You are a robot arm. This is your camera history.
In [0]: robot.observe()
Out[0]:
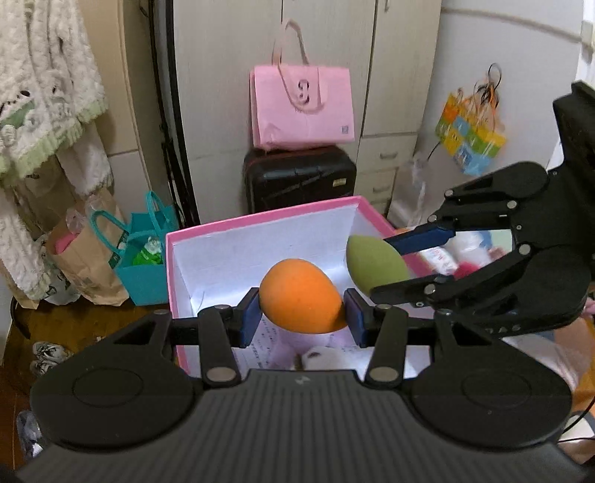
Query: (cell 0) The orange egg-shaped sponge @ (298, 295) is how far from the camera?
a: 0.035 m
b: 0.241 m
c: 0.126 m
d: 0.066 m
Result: c
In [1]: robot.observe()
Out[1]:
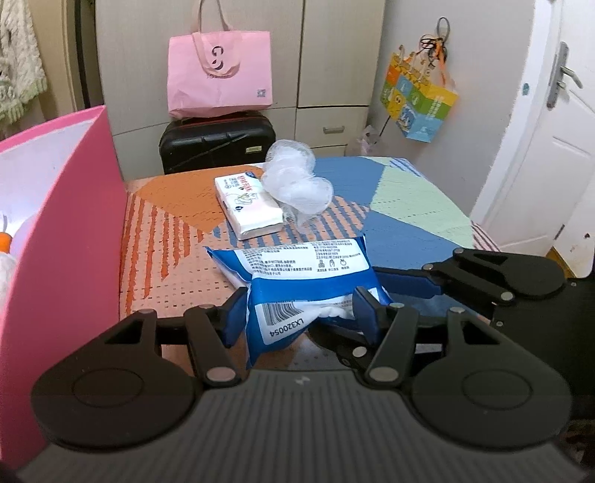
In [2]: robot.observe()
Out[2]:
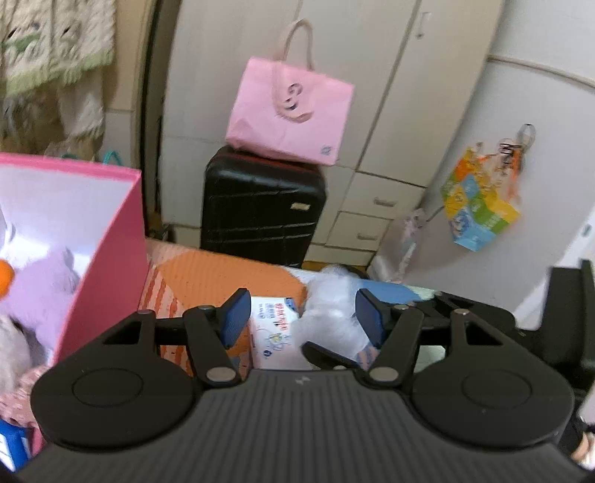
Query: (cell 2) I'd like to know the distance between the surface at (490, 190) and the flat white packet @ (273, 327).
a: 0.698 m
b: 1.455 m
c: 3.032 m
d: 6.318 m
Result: a
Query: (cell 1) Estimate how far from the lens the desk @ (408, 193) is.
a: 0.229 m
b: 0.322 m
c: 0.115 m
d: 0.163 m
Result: b
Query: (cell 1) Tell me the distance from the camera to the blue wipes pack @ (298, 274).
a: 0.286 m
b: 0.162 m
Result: b
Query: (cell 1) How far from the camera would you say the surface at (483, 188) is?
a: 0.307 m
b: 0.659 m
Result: b
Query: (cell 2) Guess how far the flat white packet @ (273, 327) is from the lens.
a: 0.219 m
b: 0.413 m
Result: a
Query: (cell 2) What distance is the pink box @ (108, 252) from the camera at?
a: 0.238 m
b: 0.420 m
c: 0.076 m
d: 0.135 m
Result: d
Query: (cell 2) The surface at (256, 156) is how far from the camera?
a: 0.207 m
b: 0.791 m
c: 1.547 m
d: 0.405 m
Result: b
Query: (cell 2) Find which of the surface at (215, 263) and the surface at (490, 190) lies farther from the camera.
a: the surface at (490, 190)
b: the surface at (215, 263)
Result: a
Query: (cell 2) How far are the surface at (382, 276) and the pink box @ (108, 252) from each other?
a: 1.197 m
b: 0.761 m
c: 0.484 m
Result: a
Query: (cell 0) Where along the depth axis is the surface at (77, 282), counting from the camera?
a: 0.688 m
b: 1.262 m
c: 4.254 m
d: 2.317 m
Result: a
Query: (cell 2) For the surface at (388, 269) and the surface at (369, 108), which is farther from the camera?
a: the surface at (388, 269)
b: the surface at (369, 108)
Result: a
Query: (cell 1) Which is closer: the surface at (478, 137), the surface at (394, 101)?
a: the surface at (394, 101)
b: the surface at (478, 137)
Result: b
